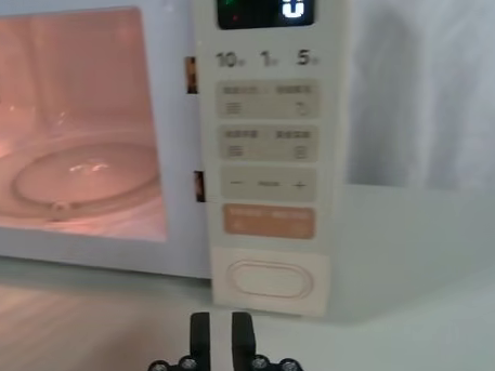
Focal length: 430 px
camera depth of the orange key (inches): 10.7
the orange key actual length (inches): 2.3
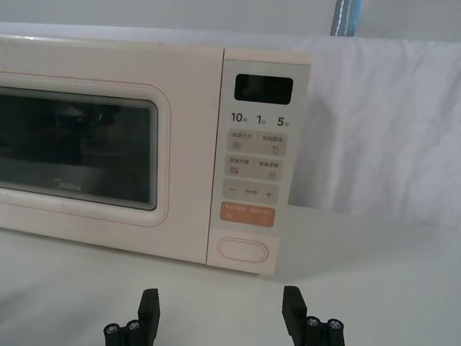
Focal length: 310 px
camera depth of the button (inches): 14.1
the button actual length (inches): 2.3
